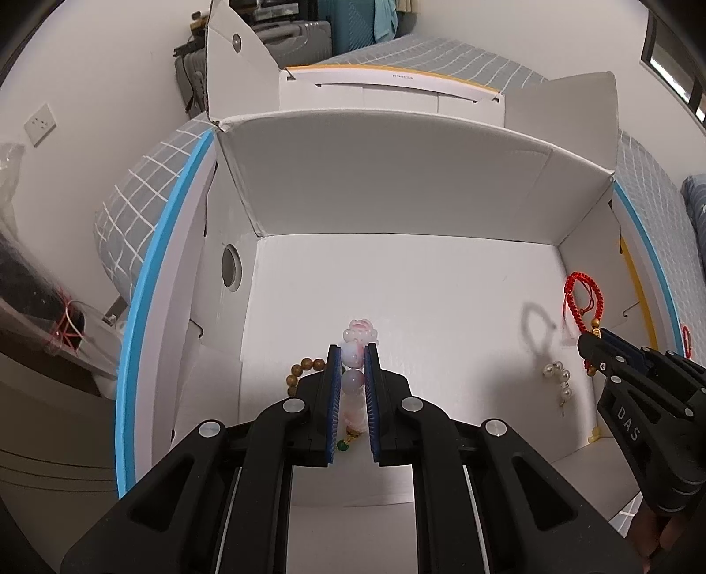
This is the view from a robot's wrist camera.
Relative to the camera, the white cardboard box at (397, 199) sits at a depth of 20.1 cm.
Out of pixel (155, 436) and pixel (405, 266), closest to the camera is pixel (155, 436).
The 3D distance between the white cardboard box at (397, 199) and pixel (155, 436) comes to 21.3 cm.
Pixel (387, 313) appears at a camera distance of 20.7 cm.
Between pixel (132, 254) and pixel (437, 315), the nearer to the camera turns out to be pixel (437, 315).
